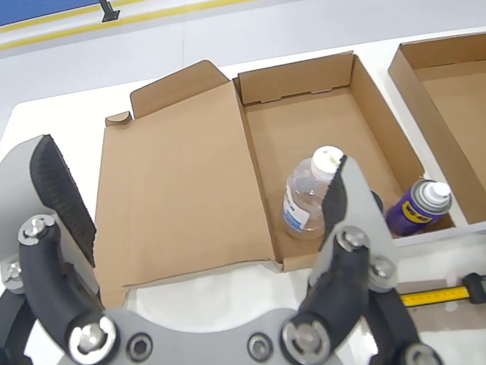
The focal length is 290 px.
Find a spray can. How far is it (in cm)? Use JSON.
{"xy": [416, 205], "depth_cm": 31.7}
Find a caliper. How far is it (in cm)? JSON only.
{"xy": [466, 290], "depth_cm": 32.9}
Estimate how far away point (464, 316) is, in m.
0.322
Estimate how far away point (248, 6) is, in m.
2.115
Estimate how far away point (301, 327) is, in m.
0.061
